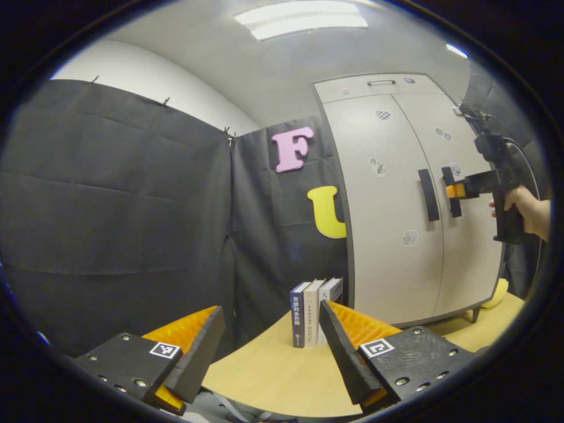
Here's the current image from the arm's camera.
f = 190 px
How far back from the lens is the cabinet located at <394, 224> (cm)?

43.0

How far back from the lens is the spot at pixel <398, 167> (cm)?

43.3

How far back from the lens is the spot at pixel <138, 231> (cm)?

62.5

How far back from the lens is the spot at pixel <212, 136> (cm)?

119.0

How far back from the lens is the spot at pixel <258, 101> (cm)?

219.8

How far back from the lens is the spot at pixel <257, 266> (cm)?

113.3

